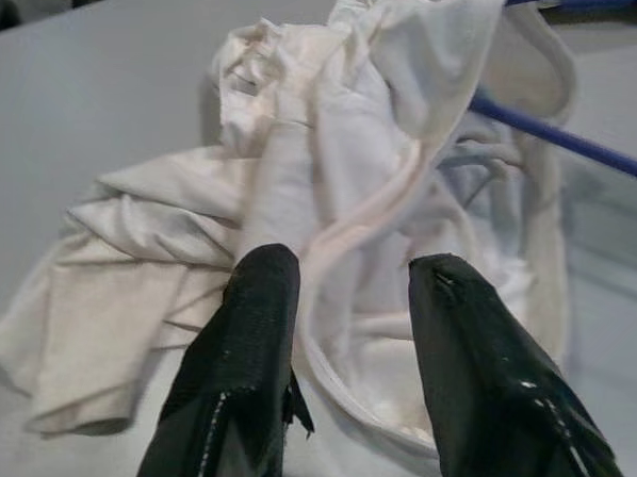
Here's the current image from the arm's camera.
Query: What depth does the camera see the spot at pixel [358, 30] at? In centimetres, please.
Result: 22.4
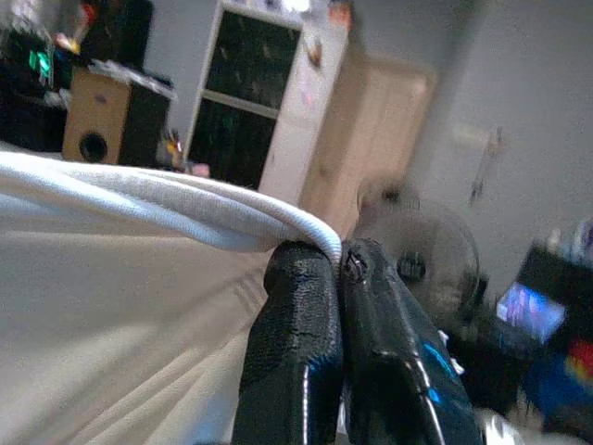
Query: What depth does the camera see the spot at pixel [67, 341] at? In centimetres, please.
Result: 12.4
